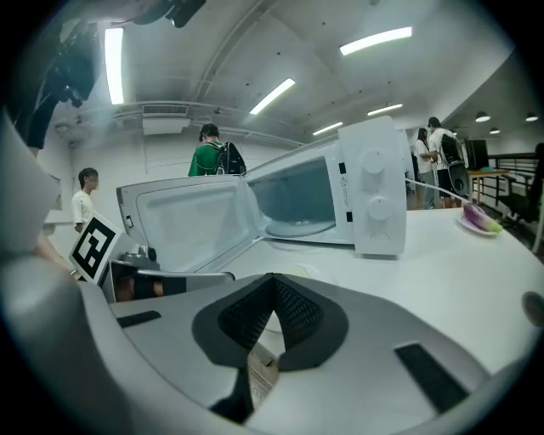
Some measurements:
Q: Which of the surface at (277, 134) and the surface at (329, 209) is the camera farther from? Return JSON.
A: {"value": "surface at (277, 134)"}
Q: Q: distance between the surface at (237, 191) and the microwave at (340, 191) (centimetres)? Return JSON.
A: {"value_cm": 30.6}
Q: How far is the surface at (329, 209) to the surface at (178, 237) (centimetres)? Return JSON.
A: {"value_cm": 53.9}
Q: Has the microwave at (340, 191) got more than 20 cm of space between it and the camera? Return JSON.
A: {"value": true}
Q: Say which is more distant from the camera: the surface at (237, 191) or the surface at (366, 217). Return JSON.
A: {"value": "surface at (237, 191)"}
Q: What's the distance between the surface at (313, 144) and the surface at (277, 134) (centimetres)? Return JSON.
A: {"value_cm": 487.6}
